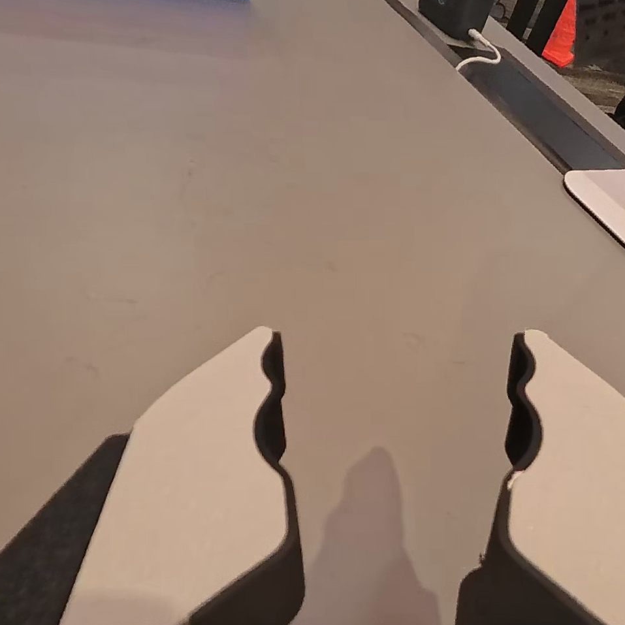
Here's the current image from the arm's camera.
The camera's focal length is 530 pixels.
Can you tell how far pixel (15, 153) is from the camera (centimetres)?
About 29.3 centimetres from the camera.
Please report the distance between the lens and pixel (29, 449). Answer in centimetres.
18.5 centimetres.
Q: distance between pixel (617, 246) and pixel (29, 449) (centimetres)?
About 38.3 centimetres apart.
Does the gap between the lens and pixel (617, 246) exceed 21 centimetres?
yep
